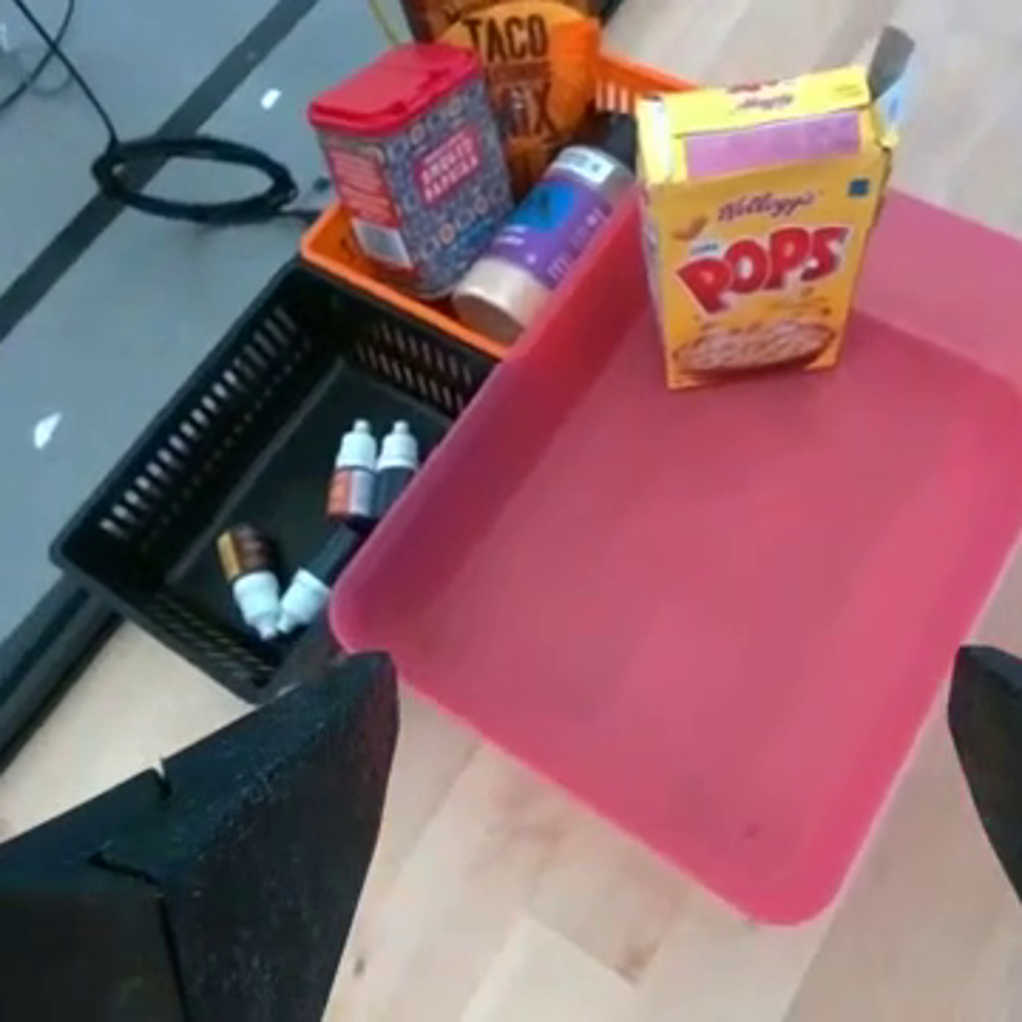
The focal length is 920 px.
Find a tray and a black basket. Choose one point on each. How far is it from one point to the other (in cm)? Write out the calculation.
Tray: pixel (716, 569), depth ~ 36.8 cm
Black basket: pixel (276, 484), depth ~ 40.0 cm
Offset in the image plane ~ 19.0 cm
Depth offset = 40.0 - 36.8 = 3.2 cm
Total distance = sqrt(offset in the image plane**2 + depth offset**2) = sqrt(19.0**2 + 3.2**2) = 19.3 cm
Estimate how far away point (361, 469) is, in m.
0.380
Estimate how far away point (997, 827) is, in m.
0.095
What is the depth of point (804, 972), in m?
0.312
